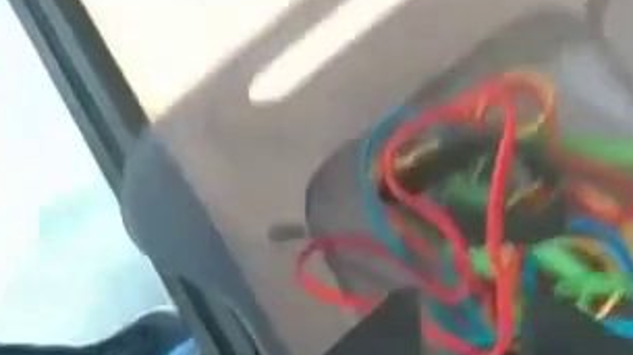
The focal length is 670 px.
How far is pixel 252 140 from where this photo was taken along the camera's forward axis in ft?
0.71

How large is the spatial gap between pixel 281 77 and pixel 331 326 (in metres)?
0.10

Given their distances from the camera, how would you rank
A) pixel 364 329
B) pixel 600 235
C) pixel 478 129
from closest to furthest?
pixel 364 329 → pixel 600 235 → pixel 478 129

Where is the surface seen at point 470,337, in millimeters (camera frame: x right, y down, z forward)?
(46, 48, 195)

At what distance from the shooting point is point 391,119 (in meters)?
0.22

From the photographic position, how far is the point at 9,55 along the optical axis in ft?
4.37

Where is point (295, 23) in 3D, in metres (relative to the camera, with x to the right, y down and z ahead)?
(-0.004, -0.035, 0.160)

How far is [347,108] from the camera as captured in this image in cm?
21.5

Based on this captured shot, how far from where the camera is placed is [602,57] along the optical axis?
0.20 meters

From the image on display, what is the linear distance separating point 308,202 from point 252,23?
0.07 meters

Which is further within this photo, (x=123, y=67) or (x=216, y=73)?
(x=123, y=67)

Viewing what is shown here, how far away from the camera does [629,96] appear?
0.20m

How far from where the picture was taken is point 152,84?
10.67 inches

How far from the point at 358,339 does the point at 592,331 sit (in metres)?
0.03

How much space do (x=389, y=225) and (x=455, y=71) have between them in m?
0.05

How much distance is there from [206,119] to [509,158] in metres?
0.09

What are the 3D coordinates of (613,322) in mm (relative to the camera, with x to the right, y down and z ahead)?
(83, 40, 178)

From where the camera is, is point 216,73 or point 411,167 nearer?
point 216,73

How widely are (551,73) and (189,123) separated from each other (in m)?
0.11

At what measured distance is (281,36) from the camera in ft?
0.53

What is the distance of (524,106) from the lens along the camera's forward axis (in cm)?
20.8

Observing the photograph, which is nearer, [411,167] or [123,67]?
[411,167]

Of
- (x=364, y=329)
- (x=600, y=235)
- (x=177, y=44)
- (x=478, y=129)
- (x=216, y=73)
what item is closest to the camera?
(x=364, y=329)
